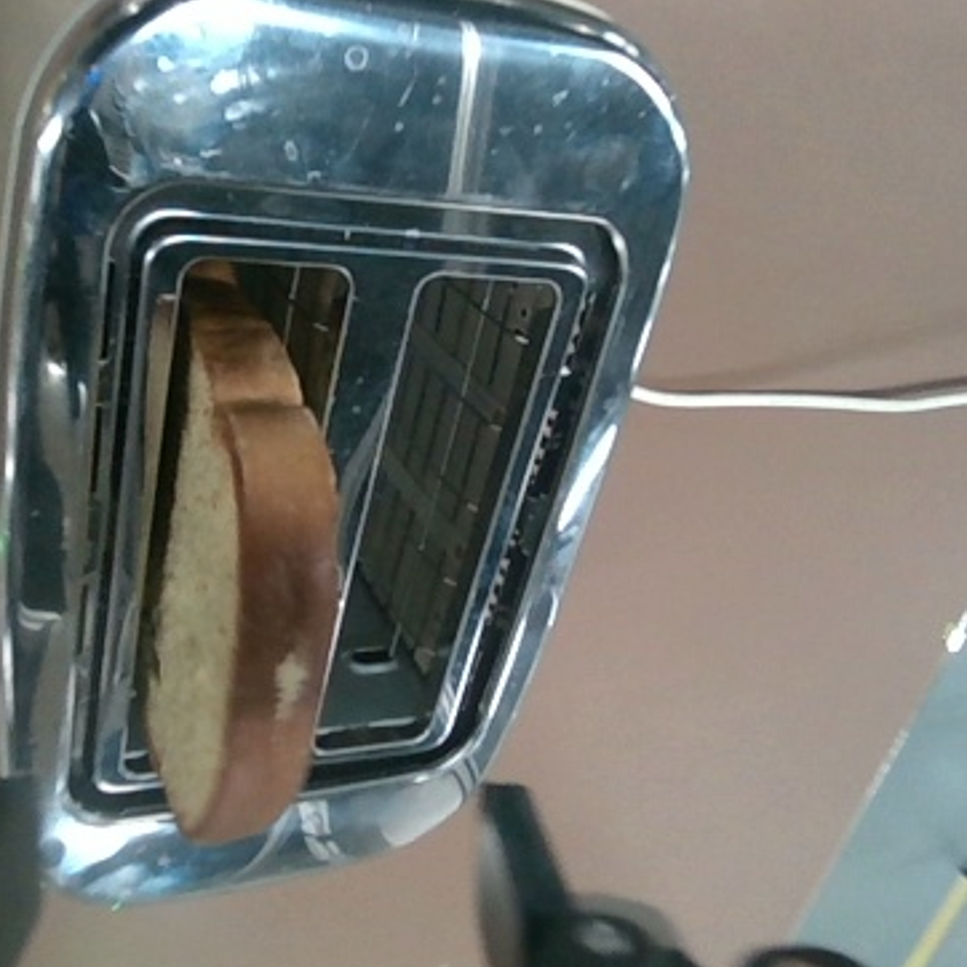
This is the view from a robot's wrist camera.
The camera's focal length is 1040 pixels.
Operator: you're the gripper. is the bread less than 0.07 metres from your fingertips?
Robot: Yes
